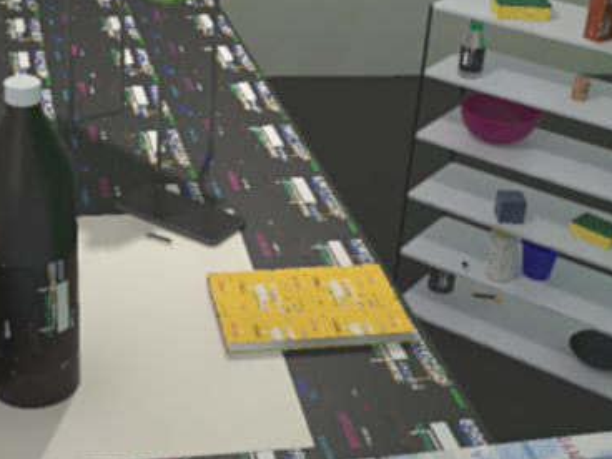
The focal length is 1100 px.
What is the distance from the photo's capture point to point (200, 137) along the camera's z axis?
1.581 m

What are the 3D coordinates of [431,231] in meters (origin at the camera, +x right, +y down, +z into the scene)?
(0.306, 0.005, 2.733)

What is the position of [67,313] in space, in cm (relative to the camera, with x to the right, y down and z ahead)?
(-21.7, 7.7, 100.0)

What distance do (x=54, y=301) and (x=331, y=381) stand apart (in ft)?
0.958

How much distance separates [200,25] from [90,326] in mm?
980

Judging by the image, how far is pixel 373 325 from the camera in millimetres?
1173

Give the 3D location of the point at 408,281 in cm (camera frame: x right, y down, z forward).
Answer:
(25.8, 13.2, 282.6)

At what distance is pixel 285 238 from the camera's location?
4.411ft

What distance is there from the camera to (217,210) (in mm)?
1375

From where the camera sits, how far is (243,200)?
4.667 ft

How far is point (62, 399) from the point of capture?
103.9cm

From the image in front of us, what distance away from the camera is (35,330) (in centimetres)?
98.5

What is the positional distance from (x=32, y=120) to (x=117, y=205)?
458 millimetres

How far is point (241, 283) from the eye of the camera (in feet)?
4.013

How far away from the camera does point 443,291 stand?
108.69 inches
